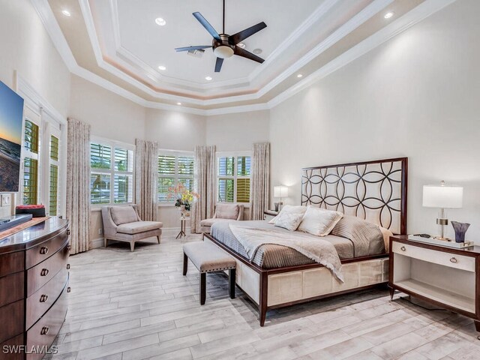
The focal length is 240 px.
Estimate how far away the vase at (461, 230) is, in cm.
247.1
